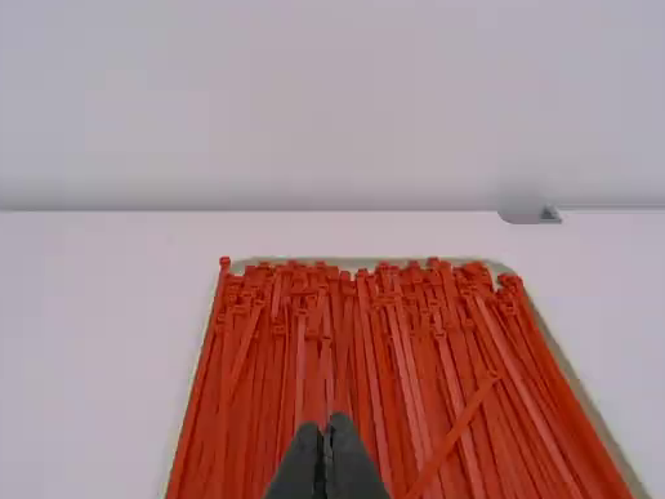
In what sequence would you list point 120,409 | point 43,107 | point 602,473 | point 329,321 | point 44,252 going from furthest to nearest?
point 43,107
point 44,252
point 329,321
point 120,409
point 602,473

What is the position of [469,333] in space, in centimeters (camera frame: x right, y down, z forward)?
(10.3, 6.3, 38.0)

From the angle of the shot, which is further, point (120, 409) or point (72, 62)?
point (72, 62)

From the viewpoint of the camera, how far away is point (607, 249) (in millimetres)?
511

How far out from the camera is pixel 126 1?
0.471 m

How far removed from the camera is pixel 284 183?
1.879ft

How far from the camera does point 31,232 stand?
1.663 ft

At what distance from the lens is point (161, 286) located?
17.09 inches

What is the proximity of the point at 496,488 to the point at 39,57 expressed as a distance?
0.541 metres

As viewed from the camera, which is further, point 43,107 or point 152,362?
point 43,107

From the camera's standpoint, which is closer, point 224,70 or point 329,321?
point 329,321

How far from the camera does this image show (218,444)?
0.951ft

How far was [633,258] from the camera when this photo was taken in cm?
49.8

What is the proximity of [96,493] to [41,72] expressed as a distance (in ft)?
1.367

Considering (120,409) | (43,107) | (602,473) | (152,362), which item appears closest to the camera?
(602,473)

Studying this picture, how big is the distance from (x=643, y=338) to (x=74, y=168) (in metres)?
0.574

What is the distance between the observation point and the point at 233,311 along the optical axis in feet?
1.275

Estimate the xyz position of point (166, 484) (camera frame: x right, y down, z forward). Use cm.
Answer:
(-9.3, 13.1, 27.5)

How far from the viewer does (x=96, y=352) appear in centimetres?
36.4

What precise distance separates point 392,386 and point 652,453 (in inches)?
6.38

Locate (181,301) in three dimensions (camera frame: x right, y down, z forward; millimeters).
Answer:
(-127, 43, 418)

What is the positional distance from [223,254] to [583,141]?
41.5cm

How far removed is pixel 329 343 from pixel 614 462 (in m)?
0.192
